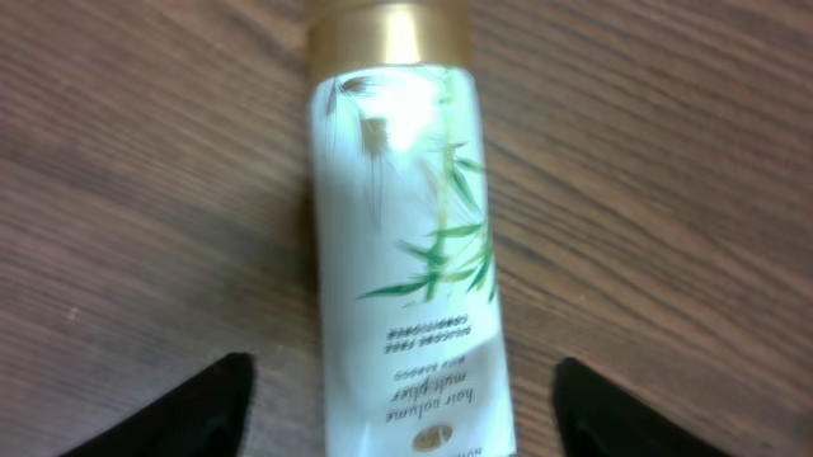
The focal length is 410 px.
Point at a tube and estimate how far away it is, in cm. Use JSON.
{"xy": [416, 367], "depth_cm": 10.7}
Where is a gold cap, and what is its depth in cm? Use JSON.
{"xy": [369, 32], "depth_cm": 11.0}
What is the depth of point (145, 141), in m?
0.135
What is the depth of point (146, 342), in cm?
13.3
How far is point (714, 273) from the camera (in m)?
0.176
